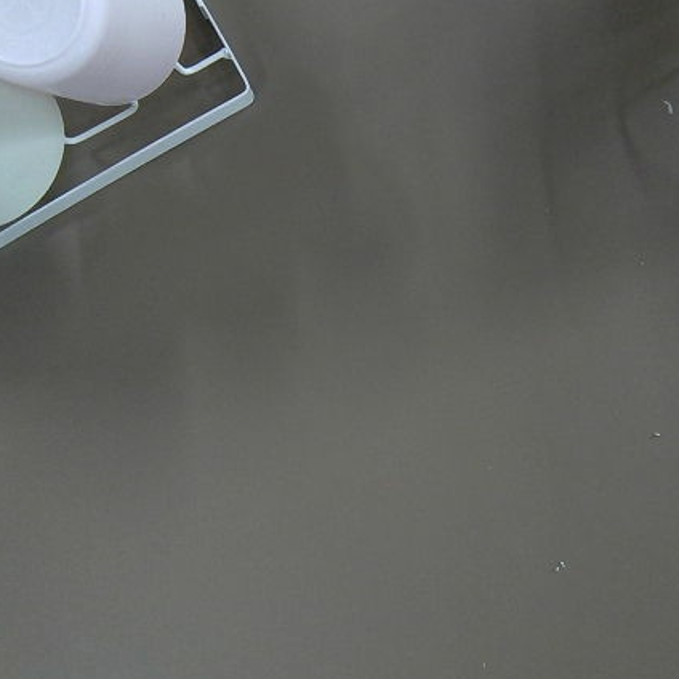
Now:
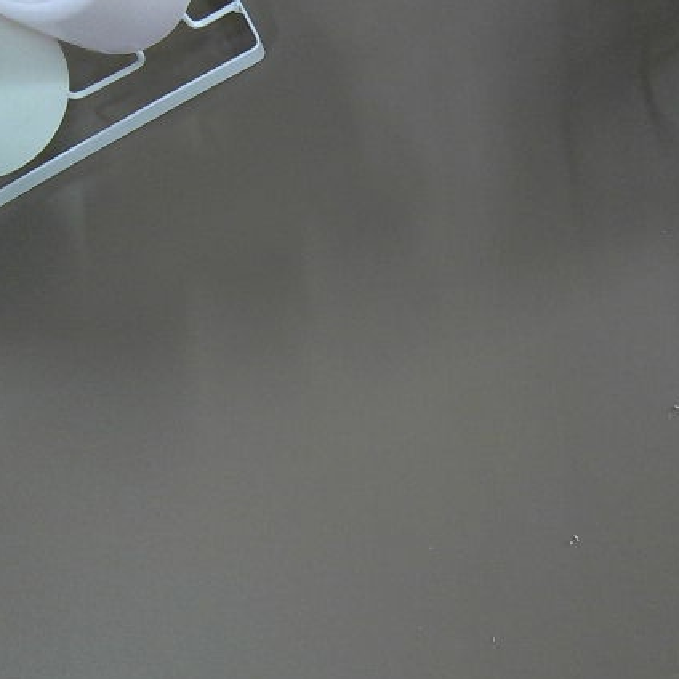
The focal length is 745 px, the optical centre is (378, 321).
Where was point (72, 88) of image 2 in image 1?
[69, 135]
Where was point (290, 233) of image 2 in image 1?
[280, 270]
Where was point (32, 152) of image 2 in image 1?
[30, 202]
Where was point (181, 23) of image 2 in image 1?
[173, 72]
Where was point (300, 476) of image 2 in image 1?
[292, 507]
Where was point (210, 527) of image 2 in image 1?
[205, 558]
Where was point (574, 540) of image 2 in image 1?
[560, 566]
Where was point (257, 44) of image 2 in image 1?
[246, 88]
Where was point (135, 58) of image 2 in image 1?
[129, 106]
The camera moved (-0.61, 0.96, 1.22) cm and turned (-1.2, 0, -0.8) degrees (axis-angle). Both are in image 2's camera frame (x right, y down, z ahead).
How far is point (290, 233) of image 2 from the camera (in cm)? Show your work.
In image 1: (280, 270)
Lens distortion: small
Corrected for the turn = (280, 270) rotated by (1.2, 0, 0.8) degrees = (281, 253)
Shift in y = 253 - 233 = 20 px
Pixels from centre = 253 - 321 = -68 px
Depth = (focal length · move down - pixels from centre · move ahead) / shift = (745 · 0.96 - (-68) · 1.22) / 20 = (715.2 - (-82.96)) / 20 = 798.16 / 20 = 39.9 cm
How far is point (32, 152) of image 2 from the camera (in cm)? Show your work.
In image 1: (30, 202)
Lens distortion: small
Corrected for the turn = (30, 202) rotated by (1.2, 0, 0.8) degrees = (31, 181)
Shift in y = 181 - 152 = 29 px
Pixels from centre = 181 - 321 = -140 px
Depth = (focal length · move down - pixels from centre · move ahead) / shift = (745 · 0.96 - (-140) · 1.22) / 29 = (715.2 - (-170.8)) / 29 = 886 / 29 = 30.6 cm
